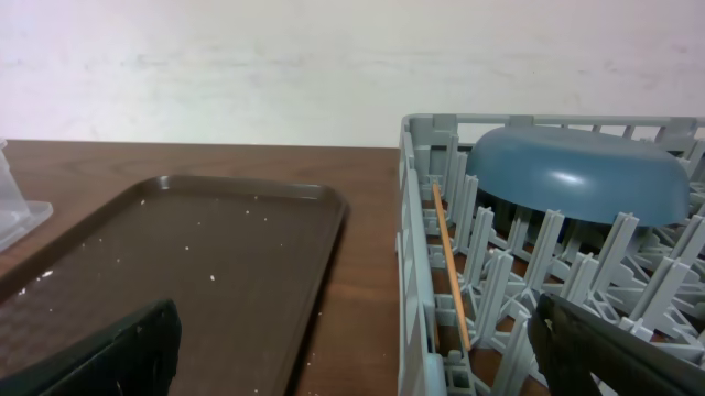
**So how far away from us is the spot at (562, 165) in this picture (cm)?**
29.6 centimetres

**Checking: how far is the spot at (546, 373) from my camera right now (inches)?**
3.4 inches

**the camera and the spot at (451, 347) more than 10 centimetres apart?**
yes

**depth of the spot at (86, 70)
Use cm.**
60.5 centimetres

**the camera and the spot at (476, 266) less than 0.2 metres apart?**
no

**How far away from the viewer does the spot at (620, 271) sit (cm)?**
30.4 centimetres

